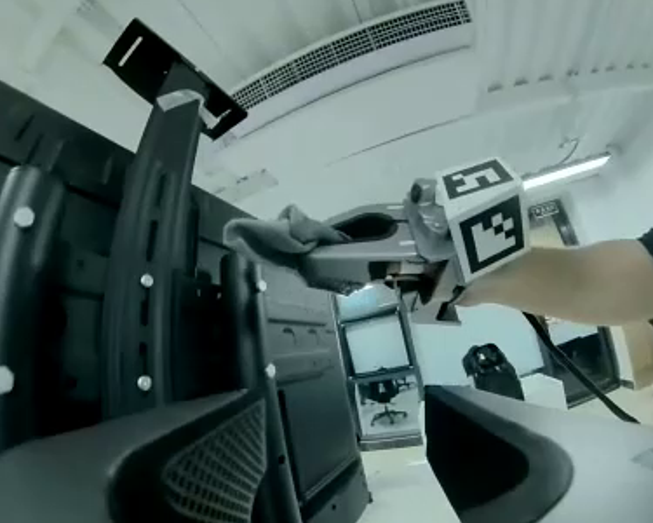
Q1. Which is farther from the spot the photo was taken from, the spot at 175,60 or the spot at 389,440?
A1. It would be the spot at 389,440.

Q2. Which is farther from the spot the photo was taken from, the spot at 112,150 or the spot at 345,86?
A2. It would be the spot at 345,86.

Q3. Which is farther from the spot the photo was taken from, the spot at 310,312 or the spot at 436,272?
A3. It would be the spot at 310,312.

Q4. the depth at the spot at 368,67? In inches, please.
A4. Maybe 45.4 inches.

Q5. What's the spatial distance between the spot at 436,272 and the spot at 112,150? In inches, please.
A5. Roughly 18.3 inches in a straight line.

Q6. What is the true 3D distance from the spot at 175,60 to the spot at 368,67? In inches, please.
A6. About 45.3 inches.

